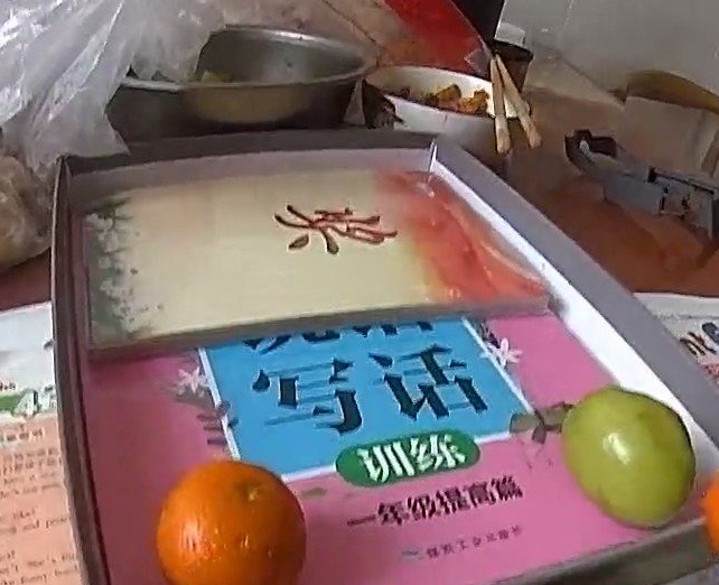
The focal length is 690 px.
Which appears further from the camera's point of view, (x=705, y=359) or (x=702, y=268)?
(x=702, y=268)

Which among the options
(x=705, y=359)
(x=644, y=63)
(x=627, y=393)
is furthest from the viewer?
(x=644, y=63)

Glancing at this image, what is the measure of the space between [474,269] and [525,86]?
1.711ft

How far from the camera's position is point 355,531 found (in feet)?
0.65

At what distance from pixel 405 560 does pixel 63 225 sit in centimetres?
22.1

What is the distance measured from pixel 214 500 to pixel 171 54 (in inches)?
10.63

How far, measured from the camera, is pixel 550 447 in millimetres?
239

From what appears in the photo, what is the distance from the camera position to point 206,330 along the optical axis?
262 millimetres

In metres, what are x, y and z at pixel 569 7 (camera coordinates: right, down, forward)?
(0.381, -0.586, 1.231)

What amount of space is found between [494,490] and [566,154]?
421 millimetres

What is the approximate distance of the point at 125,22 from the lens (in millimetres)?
299

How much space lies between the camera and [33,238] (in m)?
0.32

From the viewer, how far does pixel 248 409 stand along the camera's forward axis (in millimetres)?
237

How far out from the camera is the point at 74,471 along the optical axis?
0.18m

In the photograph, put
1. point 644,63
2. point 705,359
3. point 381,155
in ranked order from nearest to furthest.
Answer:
point 705,359
point 381,155
point 644,63

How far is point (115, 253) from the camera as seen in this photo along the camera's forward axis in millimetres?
301

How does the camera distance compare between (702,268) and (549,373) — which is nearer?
(549,373)

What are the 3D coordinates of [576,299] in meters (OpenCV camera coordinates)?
(0.101, 0.000, 0.315)

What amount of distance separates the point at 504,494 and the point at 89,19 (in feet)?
0.90

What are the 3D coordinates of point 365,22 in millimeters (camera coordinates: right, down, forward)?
(1, -223, 531)

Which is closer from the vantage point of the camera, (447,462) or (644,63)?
(447,462)

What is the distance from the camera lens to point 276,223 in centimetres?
33.6

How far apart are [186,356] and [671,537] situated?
18.2 cm
